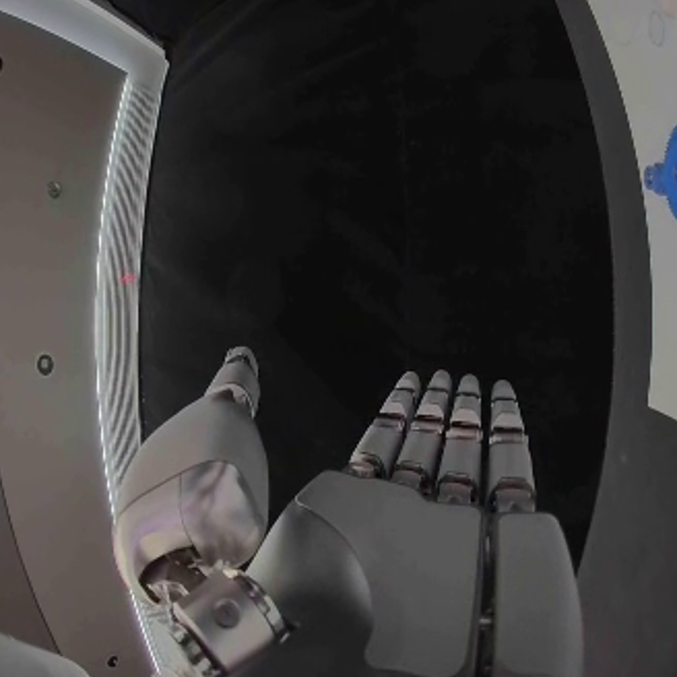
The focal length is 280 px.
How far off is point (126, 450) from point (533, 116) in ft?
6.129

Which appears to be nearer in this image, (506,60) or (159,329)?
(506,60)

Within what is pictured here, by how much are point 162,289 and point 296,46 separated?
2.953 feet

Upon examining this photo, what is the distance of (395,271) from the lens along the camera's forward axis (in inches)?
22.84

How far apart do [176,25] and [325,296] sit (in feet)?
4.838

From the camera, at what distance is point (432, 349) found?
1.825 feet

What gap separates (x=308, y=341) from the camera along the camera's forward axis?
27.42 inches

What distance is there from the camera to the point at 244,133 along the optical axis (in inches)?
29.64

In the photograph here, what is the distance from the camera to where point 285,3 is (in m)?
0.643

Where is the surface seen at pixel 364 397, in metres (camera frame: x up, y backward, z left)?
(-0.108, -0.637, -0.059)

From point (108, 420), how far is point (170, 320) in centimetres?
63.5

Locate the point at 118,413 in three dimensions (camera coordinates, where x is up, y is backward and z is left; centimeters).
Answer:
(-32.3, -114.2, 110.0)

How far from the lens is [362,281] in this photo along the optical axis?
61.7 cm

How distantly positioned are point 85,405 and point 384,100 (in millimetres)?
1623

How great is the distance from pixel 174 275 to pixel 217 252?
0.949 ft

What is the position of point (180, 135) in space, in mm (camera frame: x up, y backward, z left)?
(665, -928, 656)

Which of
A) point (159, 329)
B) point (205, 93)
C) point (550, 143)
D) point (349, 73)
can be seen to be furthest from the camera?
point (159, 329)

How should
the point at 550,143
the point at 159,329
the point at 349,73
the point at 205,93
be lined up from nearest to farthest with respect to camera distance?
the point at 550,143, the point at 349,73, the point at 205,93, the point at 159,329

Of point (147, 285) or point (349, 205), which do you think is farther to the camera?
point (147, 285)

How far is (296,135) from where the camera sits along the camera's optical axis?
0.667 metres

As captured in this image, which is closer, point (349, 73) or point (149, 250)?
point (349, 73)

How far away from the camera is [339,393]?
667 millimetres

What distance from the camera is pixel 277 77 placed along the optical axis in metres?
0.680
